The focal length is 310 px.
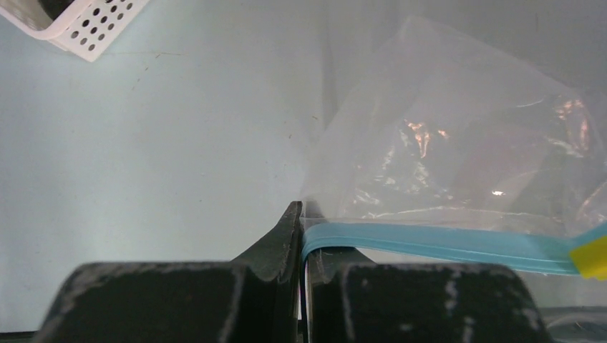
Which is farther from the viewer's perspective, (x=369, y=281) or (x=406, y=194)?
(x=406, y=194)

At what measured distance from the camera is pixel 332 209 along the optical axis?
373mm

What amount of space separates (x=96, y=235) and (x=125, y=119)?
5.21 inches

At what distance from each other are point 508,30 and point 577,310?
15.39 inches

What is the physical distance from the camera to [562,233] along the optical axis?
416 mm

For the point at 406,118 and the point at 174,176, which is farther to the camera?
the point at 406,118

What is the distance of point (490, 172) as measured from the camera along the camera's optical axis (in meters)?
0.407

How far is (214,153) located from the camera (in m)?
0.356

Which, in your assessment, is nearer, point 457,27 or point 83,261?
point 83,261

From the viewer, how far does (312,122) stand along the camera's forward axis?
0.372m

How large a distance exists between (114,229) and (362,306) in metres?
0.382

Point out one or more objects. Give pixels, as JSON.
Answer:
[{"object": "zipper", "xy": [429, 244]}]

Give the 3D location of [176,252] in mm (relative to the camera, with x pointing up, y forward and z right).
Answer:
(-92, 349, -147)

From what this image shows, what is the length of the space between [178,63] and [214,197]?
0.524 ft

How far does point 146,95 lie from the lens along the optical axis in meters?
0.346

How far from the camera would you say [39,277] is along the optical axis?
330 millimetres

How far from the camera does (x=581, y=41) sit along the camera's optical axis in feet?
1.390

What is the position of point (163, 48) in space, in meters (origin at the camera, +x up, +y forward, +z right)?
(0.142, 0.349, -0.162)
